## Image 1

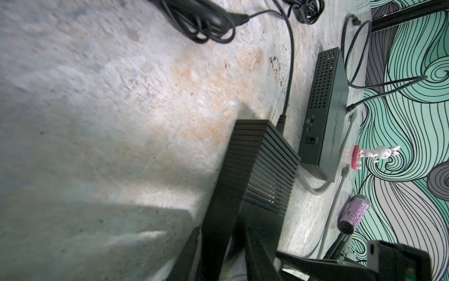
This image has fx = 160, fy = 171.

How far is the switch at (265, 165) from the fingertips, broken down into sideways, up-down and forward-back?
Right: 1.2 in, up: 1.1 in, forward: 1.1 in
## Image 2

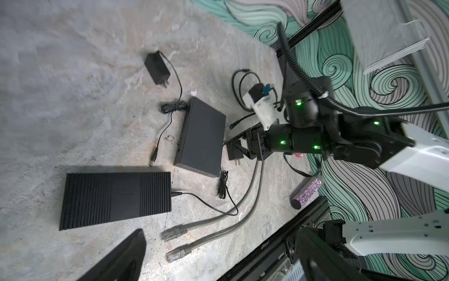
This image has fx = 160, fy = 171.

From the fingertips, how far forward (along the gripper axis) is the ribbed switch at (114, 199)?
4.5 in
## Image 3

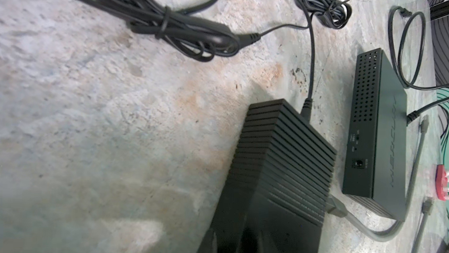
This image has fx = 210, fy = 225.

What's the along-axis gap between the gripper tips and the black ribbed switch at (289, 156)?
1.2 in
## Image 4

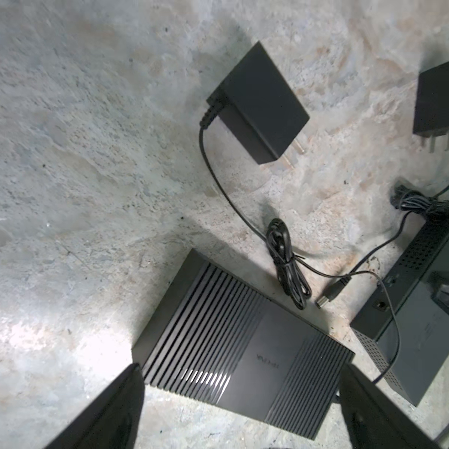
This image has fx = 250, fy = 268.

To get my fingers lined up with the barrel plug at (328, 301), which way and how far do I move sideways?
Right: 2.8 in
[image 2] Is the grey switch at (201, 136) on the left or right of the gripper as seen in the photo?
Left
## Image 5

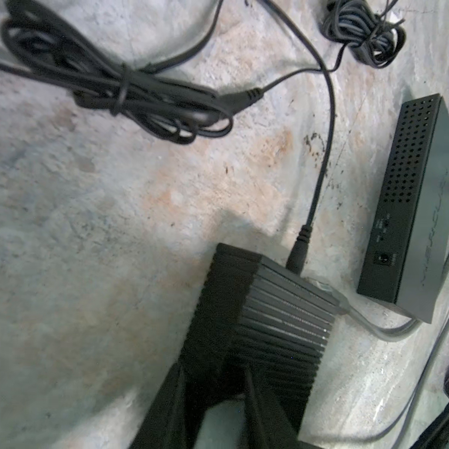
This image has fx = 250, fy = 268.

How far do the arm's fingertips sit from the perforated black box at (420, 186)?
7.9 in
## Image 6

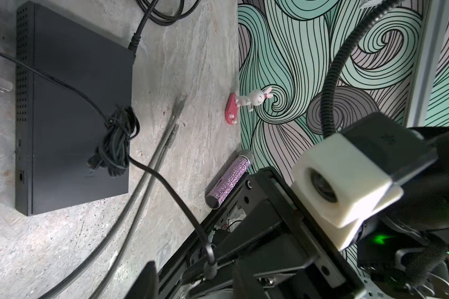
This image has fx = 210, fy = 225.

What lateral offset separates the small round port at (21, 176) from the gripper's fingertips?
Left: 5.6 in
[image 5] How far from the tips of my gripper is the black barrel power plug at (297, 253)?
2.5 in
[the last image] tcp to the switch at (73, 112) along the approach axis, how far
5.0 in
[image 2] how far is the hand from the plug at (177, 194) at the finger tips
8.8 in
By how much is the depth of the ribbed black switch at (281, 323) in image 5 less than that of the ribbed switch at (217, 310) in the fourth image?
1.2 in
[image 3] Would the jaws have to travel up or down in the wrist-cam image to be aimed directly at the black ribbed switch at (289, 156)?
Up
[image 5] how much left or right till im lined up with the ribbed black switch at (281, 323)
Right: 1.2 in
